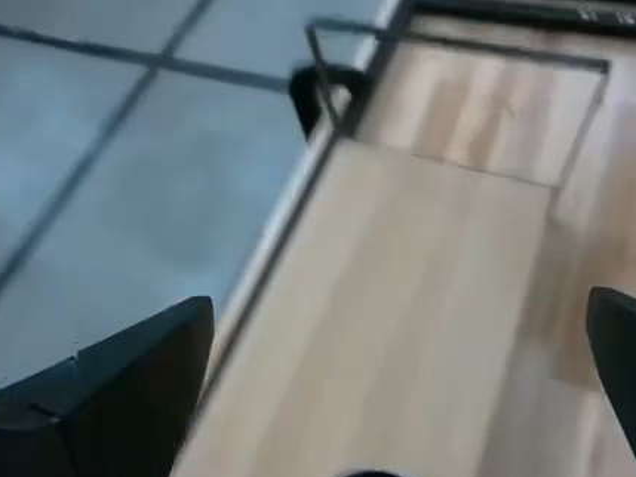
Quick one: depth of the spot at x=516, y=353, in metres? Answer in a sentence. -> The camera is separated from the spot at x=516, y=353 by 0.377m.
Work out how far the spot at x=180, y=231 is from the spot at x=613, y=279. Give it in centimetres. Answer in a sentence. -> The spot at x=613, y=279 lies at a distance from the spot at x=180, y=231 of about 135.5cm.
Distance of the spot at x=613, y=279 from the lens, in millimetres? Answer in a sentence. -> In this image, the depth of the spot at x=613, y=279 is roughly 385mm.
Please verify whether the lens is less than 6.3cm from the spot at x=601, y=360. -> no
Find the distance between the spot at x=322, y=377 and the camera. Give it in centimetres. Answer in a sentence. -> Seen from the camera, the spot at x=322, y=377 lies at a depth of 35.7cm.
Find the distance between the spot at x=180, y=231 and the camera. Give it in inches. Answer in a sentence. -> The spot at x=180, y=231 has a depth from the camera of 61.2in.
